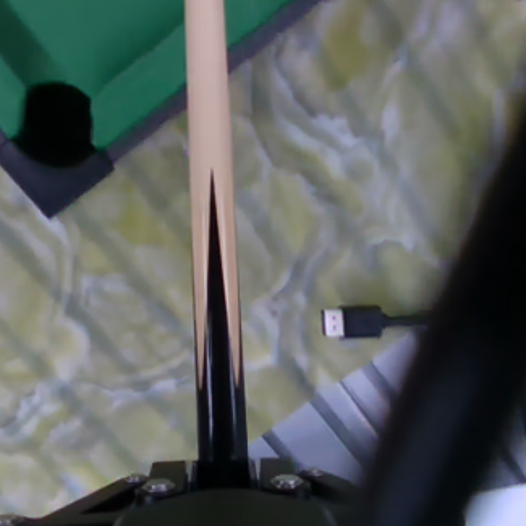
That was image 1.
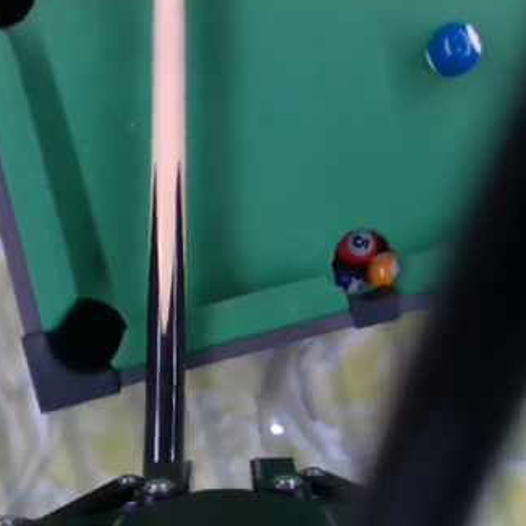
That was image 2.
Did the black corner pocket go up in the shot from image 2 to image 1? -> Yes
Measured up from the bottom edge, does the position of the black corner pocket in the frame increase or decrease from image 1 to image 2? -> Decrease
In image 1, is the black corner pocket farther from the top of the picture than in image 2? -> No
